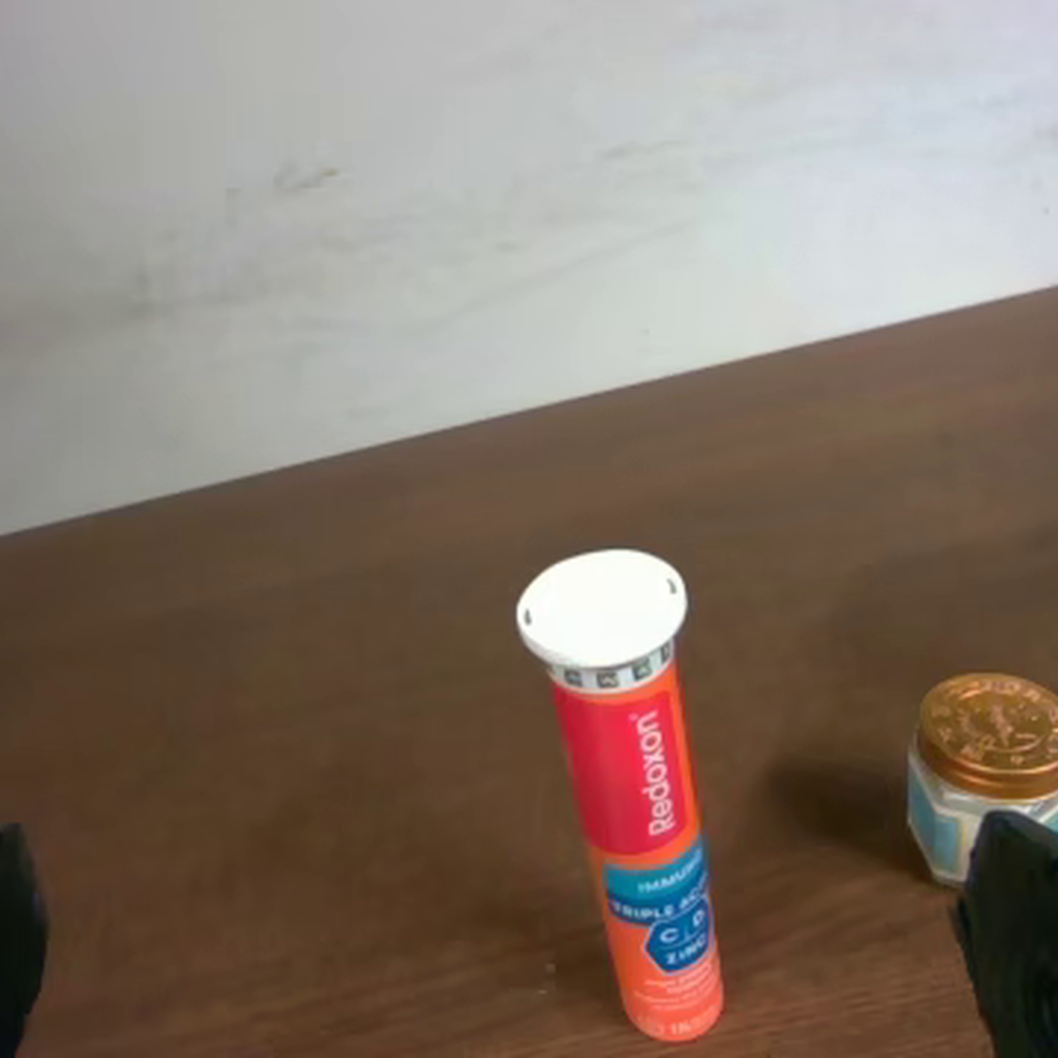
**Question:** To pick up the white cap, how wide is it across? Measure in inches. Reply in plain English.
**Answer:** I'd put it at 1.3 inches.

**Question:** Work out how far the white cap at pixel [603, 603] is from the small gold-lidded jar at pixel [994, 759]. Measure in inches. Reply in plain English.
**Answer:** They're about 5.0 inches apart.

